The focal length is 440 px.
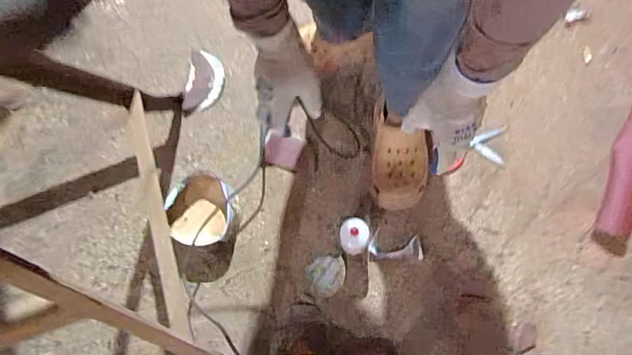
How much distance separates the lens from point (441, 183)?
0.908 m

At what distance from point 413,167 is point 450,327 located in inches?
12.18

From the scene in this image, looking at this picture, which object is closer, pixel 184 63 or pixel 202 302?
pixel 202 302

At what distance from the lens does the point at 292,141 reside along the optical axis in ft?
3.141

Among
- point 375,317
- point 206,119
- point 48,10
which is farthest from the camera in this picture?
point 206,119

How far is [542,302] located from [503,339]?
4.01 inches

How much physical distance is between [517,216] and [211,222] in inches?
24.20

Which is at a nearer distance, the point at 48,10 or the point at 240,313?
the point at 48,10

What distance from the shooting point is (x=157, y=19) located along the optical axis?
1090 mm

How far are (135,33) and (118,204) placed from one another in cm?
43.3

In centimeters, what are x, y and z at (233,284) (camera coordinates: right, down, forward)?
(-16.5, 21.4, 88.3)

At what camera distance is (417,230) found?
88.6cm

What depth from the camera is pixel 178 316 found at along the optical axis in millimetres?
660

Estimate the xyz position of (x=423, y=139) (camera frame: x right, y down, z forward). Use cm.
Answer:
(21.2, -7.6, 87.3)

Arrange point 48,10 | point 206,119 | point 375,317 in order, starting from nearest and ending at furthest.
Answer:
point 48,10, point 375,317, point 206,119

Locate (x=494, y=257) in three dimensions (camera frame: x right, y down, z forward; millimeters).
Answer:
(348, 157, 863)

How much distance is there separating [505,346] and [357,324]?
0.272m

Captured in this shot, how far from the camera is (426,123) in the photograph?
0.530 meters

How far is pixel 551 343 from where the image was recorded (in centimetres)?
80.8

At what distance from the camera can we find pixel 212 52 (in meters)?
1.041

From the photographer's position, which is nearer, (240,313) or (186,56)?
(240,313)

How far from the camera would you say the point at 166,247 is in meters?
0.693

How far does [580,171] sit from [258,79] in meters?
0.709
